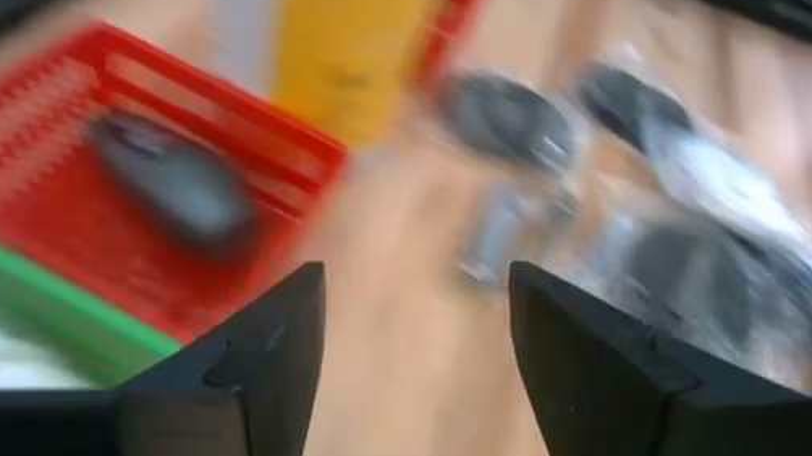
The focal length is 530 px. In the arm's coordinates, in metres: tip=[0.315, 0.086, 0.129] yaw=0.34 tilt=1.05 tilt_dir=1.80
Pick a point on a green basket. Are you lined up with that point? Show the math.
Green basket: at (109, 345)
Going straight down, the gripper lands at: (340, 454)
Error right in the image ≈ -0.087 m
Error up in the image ≈ 0.019 m
Image right, in the arm's axes = (cos(yaw), sin(yaw)) = (cos(0.34), sin(0.34)) = (0.943, 0.333)
Image up, in the arm's axes = (-sin(yaw), cos(yaw)) = (-0.333, 0.943)
Move = error right · image right + error up · image up = -0.087 · (0.943, 0.333) + 0.019 · (-0.333, 0.943) = (-0.088, -0.011) m
Goal = tip + move = (0.315, 0.086) + (-0.088, -0.011) = (0.227, 0.075) m
Distance to move = √((-0.088)² + (-0.011)²) = 0.089 m
Lined up (within 0.02 m)? 0.089 ≥ 0.02, so no
